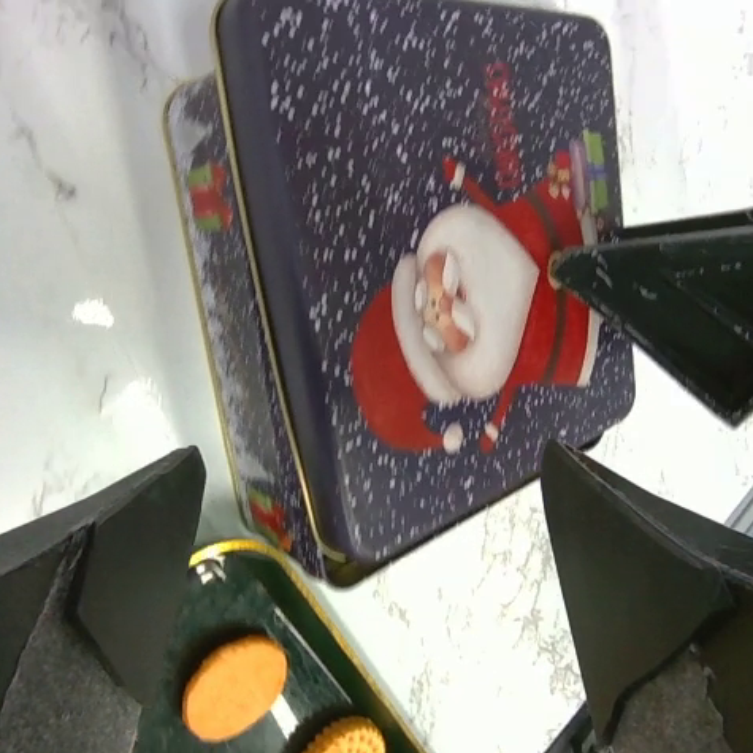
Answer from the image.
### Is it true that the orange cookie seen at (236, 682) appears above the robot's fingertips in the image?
no

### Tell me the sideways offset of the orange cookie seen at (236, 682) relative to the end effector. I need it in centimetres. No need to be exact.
5cm left

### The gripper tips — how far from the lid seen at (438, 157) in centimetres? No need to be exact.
approx. 10cm

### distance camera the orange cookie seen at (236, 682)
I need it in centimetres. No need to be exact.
approx. 24cm

